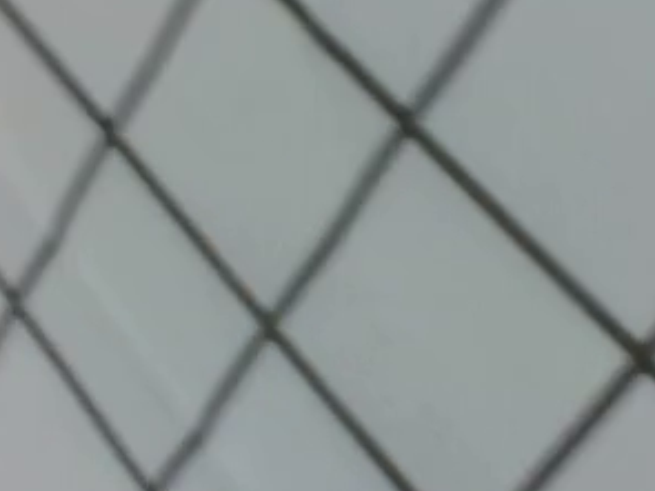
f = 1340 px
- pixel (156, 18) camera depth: 7.7 inches
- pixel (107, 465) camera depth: 8.1 inches
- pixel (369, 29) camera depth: 6.9 inches
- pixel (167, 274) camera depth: 7.7 inches
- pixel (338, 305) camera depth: 7.0 inches
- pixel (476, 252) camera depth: 6.6 inches
